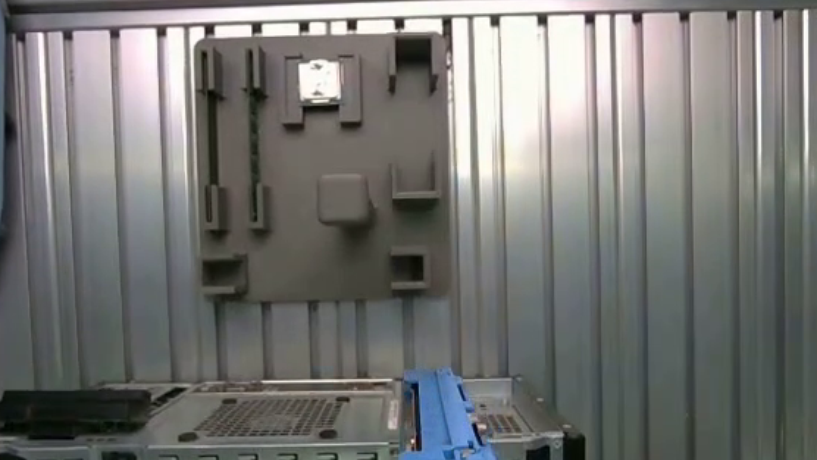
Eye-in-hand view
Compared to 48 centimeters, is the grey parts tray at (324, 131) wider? Nope
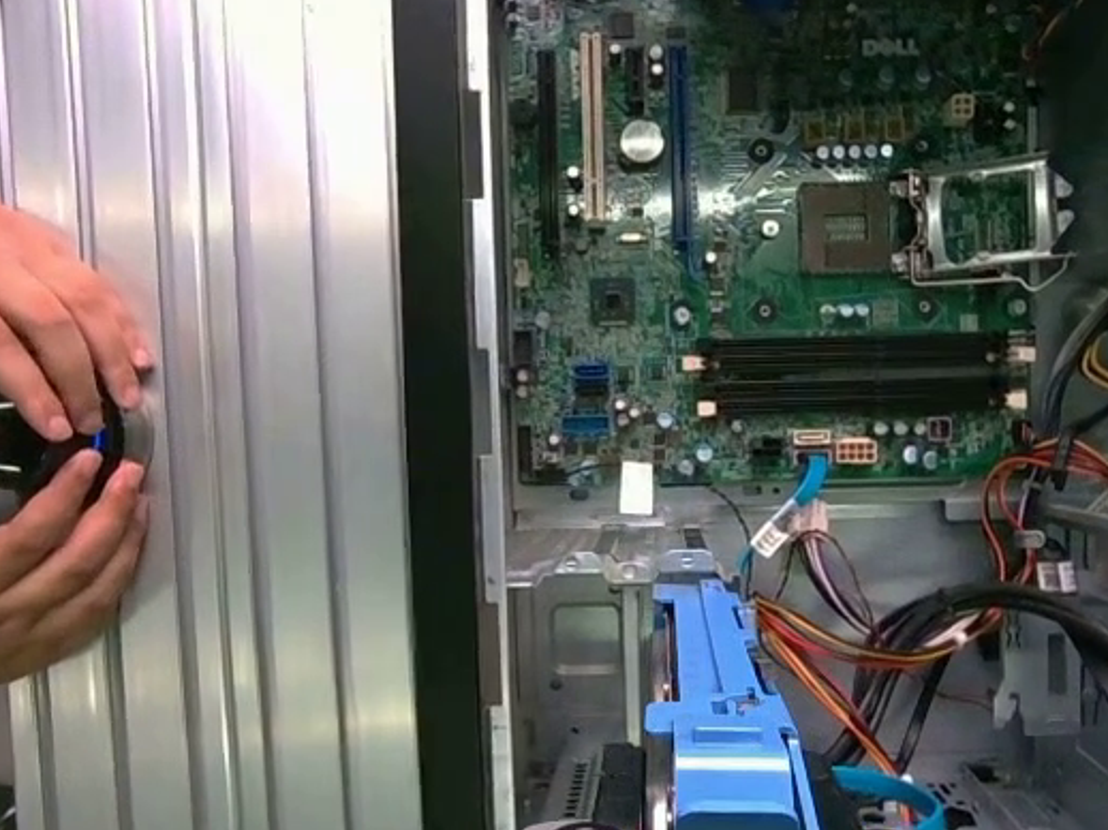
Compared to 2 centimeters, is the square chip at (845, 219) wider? Yep
